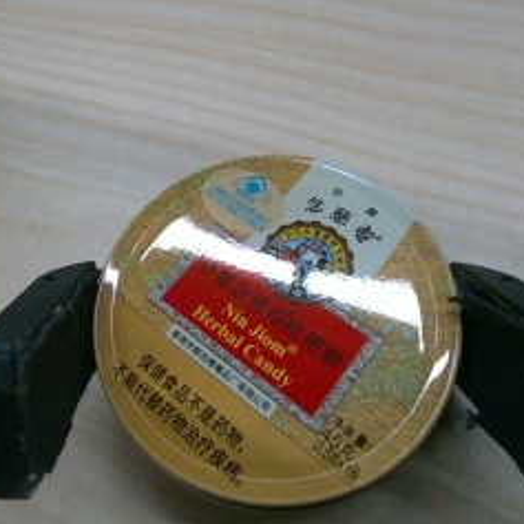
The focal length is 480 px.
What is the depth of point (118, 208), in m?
0.13
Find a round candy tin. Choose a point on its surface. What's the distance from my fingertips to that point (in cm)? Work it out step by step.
Where the fingertips would meet: at (265, 288), depth ≈ 11.2 cm
Round candy tin: at (277, 312), depth ≈ 7.7 cm
Forward = object depth - fingertip depth = 7.7 - 11.2 = -3.5 cm
Right of the fingertips ≈ -0.1 cm
Down from the fingertips ≈ 0.2 cm
Distance = √(forward² + right² + down²) = √((-3.5)² + (-0.1)² + 0.2²) = 3.5 cm
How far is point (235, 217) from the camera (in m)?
0.09
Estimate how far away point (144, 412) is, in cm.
7.4
